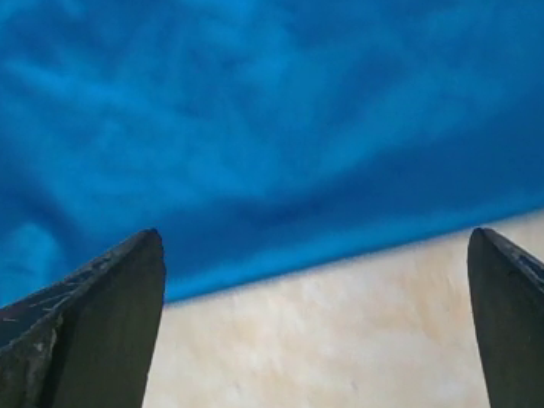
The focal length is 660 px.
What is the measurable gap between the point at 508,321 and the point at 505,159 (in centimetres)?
16.6

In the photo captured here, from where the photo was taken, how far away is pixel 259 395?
0.35m

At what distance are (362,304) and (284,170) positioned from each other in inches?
2.93

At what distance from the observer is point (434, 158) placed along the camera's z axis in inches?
11.14

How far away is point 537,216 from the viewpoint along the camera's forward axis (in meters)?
0.27

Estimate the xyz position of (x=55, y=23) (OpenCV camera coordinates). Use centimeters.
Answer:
(-12.6, -10.6, 39.2)

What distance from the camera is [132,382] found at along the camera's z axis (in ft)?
0.42

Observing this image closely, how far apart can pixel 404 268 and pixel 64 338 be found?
0.23 metres

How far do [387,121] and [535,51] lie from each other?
0.07 m

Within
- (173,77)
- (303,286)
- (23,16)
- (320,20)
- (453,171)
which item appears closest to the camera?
(453,171)

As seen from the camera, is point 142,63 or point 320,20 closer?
point 320,20

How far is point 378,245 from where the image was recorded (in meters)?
0.30

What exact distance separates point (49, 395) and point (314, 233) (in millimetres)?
233

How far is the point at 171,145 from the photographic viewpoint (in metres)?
0.36

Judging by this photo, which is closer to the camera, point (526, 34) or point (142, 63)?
point (526, 34)

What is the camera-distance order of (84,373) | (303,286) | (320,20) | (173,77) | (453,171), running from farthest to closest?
(173,77), (303,286), (320,20), (453,171), (84,373)

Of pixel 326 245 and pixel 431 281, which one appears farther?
pixel 326 245

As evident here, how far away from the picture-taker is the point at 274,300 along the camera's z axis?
1.118ft

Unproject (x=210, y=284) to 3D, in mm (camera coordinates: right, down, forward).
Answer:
(-31, 42, 354)

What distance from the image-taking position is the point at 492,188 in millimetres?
272

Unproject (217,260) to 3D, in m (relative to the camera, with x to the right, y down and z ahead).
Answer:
(-0.027, 0.029, 0.349)

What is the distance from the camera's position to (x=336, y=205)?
310 mm

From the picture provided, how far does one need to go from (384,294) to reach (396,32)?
4.72 inches
